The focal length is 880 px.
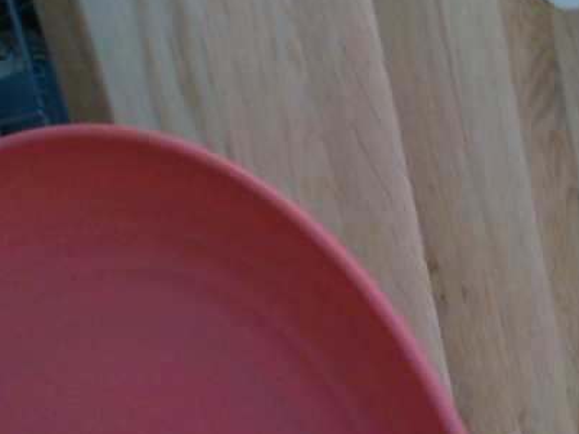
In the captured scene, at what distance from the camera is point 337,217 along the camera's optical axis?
38.6cm

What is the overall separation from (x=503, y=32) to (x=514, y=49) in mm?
13

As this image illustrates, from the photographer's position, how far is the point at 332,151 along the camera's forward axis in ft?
1.261

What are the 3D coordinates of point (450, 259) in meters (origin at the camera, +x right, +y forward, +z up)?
(0.080, 0.438, -0.021)

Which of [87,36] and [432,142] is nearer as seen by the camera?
[87,36]

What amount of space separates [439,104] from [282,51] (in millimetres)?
104

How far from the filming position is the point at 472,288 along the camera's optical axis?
44.9 cm

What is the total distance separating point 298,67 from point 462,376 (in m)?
0.179

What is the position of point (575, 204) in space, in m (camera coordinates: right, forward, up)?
(0.166, 0.516, 0.007)

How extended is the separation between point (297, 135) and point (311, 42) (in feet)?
0.138

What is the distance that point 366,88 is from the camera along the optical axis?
15.77 inches

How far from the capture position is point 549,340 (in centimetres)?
49.4

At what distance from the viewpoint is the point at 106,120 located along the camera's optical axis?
1.026ft

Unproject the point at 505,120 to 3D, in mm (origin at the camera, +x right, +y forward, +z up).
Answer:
(116, 474, 52)

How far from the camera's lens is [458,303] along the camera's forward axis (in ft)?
1.447

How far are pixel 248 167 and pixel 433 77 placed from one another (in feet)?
0.421

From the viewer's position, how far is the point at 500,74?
47.1 centimetres

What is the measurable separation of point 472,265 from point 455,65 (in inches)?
4.01

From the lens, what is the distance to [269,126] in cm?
36.0
